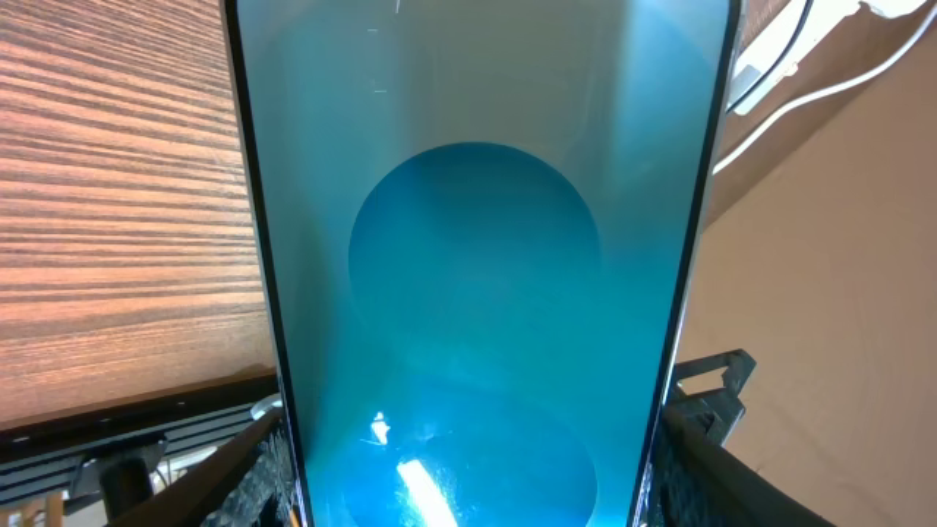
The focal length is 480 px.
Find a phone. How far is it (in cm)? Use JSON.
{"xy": [479, 133], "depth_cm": 6.9}
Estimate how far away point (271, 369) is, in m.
0.356
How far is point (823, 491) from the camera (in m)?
0.686
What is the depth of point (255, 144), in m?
0.070
